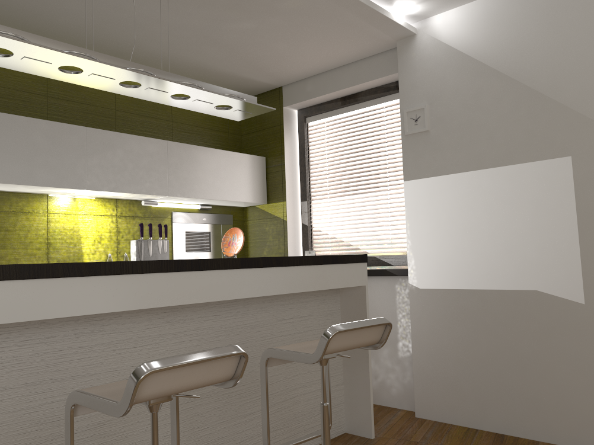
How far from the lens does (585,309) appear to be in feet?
9.64

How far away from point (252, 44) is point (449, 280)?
7.05 feet

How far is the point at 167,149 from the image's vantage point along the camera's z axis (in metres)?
4.03

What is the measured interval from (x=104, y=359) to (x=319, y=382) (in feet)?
4.71

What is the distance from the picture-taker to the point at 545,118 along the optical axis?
311 cm

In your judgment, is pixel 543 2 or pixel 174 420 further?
pixel 543 2

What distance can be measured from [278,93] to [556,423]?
3.34m

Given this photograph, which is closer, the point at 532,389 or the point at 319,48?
the point at 532,389

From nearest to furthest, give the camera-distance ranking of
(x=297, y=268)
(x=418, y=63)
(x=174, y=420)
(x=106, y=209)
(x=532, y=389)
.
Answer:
(x=174, y=420), (x=297, y=268), (x=532, y=389), (x=418, y=63), (x=106, y=209)

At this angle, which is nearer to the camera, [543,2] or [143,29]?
[543,2]

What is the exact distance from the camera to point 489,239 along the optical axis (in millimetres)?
3313

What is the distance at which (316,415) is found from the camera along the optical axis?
3159mm

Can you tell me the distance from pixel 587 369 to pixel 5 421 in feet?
9.40

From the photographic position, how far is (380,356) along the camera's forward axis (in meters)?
3.96

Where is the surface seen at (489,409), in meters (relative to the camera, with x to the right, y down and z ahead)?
(1.21, 1.17, 3.28)

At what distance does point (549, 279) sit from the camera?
3.07m

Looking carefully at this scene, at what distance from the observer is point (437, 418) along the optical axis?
11.5 ft

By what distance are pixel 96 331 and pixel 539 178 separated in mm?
2563

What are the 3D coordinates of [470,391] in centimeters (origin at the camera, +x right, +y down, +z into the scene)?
(111, 109, 337)

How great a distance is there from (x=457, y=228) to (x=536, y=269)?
0.55 meters

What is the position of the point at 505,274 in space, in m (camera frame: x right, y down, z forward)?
(1.28, 0.32, 3.24)

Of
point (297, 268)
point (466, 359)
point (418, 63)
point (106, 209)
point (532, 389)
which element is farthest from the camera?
point (106, 209)

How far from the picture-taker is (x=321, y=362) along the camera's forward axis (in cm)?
227
